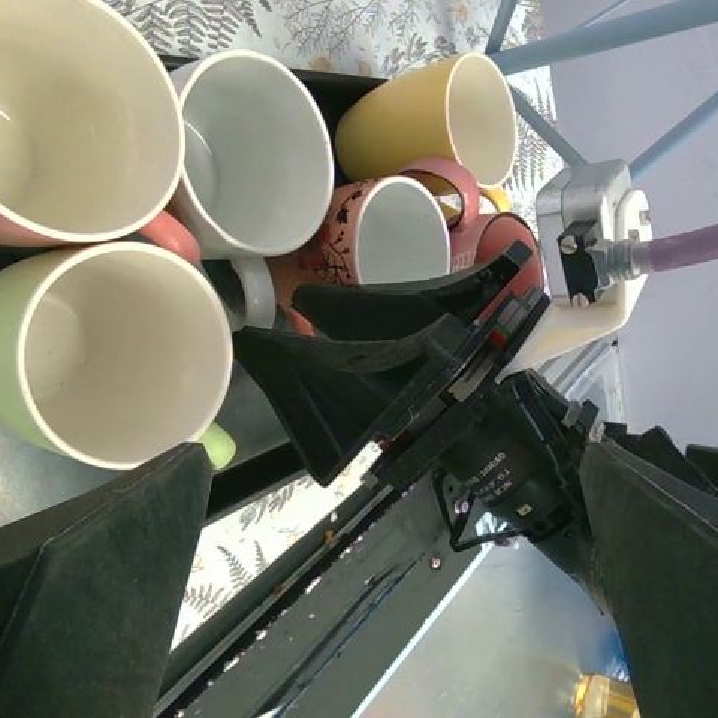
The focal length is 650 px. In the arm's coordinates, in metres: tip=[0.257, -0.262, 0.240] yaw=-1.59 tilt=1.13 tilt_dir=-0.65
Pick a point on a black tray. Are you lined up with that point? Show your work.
Black tray: at (6, 477)
Where the gripper would land if it went straight down: (9, 389)
Gap right in the image ≈ -0.003 m
Gap up in the image ≈ -0.040 m
Image right, in the arm's axes = (cos(yaw), sin(yaw)) = (cos(-1.59), sin(-1.59)) = (-0.019, -1.000)
Image up, in the arm's axes = (-sin(yaw), cos(yaw)) = (1.000, -0.019)
Move = gap right × image right + gap up × image up = -0.003 × (-0.019, -1.000) + (-0.040) × (1.000, -0.019) = (-0.040, 0.004) m
Target = tip + move = (0.257, -0.262) + (-0.040, 0.004) = (0.217, -0.258) m
Length of the move = √((-0.040)² + 0.004²) = 0.040 m
Lined up (within 0.02 m)? 0.040 ≥ 0.02, so no
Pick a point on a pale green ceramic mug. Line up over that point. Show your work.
Pale green ceramic mug: at (90, 340)
Where the gripper would land if it went straight down: (9, 389)
Gap right in the image ≈ 0.027 m
Gap up in the image ≈ 0.023 m
Image right, in the arm's axes = (cos(yaw), sin(yaw)) = (cos(-1.59), sin(-1.59)) = (-0.019, -1.000)
Image up, in the arm's axes = (-sin(yaw), cos(yaw)) = (1.000, -0.019)
Move = gap right × image right + gap up × image up = 0.027 × (-0.019, -1.000) + 0.023 × (1.000, -0.019) = (0.022, -0.027) m
Target = tip + move = (0.257, -0.262) + (0.022, -0.027) = (0.279, -0.289) m
Length of the move = √(0.022² + (-0.027)²) = 0.035 m
Already lined up (within 0.02 m)? 0.035 ≥ 0.02, so no
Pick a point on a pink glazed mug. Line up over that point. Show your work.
Pink glazed mug: at (29, 133)
Where the gripper would land if it went straight down: (9, 389)
Gap right in the image ≈ 0.006 m
Gap up in the image ≈ 0.114 m
Image right, in the arm's axes = (cos(yaw), sin(yaw)) = (cos(-1.59), sin(-1.59)) = (-0.019, -1.000)
Image up, in the arm's axes = (-sin(yaw), cos(yaw)) = (1.000, -0.019)
Move = gap right × image right + gap up × image up = 0.006 × (-0.019, -1.000) + 0.114 × (1.000, -0.019) = (0.114, -0.008) m
Target = tip + move = (0.257, -0.262) + (0.114, -0.008) = (0.371, -0.270) m
Length of the move = √(0.114² + (-0.008)²) = 0.114 m
Already lined up (within 0.02 m)? 0.114 ≥ 0.02, so no
